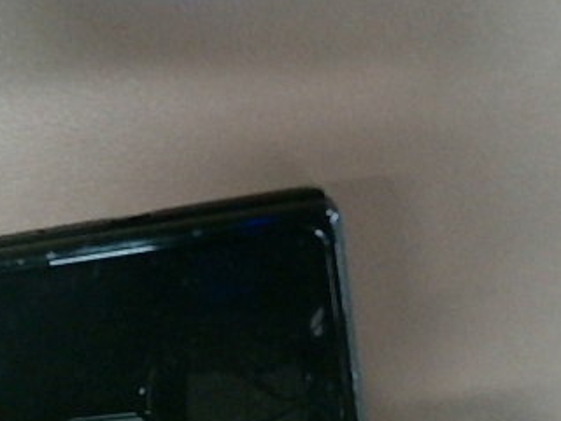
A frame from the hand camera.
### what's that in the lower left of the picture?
it's a glossy black object with a rounded corner and shiny edges, but i can't tell exactly what it is.

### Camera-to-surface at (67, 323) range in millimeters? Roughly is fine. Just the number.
119

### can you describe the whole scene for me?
a glossy black object, cut off by the edge of the frame, sits against a plain brownish-beige surface. light reflects off its rim and there's a faint shadow beside it. the picture is dim, grainy and a bit blurry.

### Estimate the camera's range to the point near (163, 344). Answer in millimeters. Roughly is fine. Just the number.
122

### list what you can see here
there's a shiny dark object with a rounded corner and a plain brownish-beige surface.

